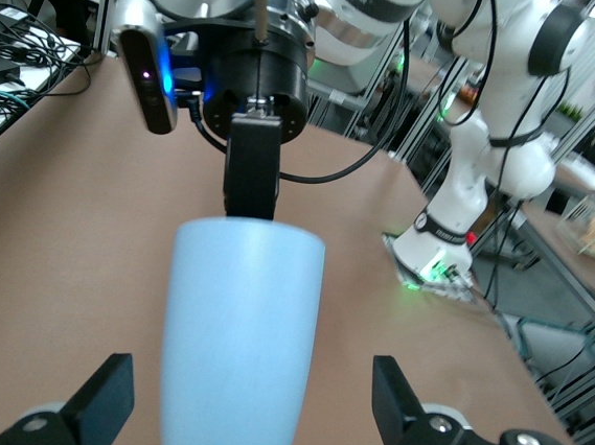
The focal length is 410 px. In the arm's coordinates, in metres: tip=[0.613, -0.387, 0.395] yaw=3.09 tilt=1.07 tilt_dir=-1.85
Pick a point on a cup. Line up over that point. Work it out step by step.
Cup: at (241, 342)
Where the gripper would land: (231, 401)
Error right in the image ≈ -0.002 m
Error up in the image ≈ 0.019 m
Image right, in the arm's axes = (cos(yaw), sin(yaw)) = (cos(3.09), sin(3.09)) = (-0.999, 0.052)
Image up, in the arm's axes = (-sin(yaw), cos(yaw)) = (-0.052, -0.999)
Move = error right * image right + error up * image up = -0.002 * (-0.999, 0.052) + 0.019 * (-0.052, -0.999) = (0.001, -0.019) m
Target = tip + move = (0.613, -0.387) + (0.001, -0.019) = (0.614, -0.406) m
Distance to move = sqrt(0.001^2 + (-0.019)^2) = 0.019 m
Lined up to begin with (within 0.02 m)? 0.019 < 0.02, so yes
